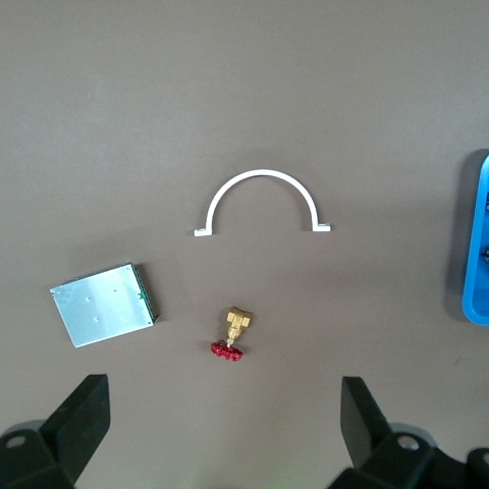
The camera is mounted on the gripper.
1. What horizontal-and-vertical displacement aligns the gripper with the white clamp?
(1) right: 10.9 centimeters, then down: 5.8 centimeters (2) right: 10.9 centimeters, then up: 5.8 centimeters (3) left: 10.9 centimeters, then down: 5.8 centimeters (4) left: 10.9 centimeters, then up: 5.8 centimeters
(2) right: 10.9 centimeters, then up: 5.8 centimeters
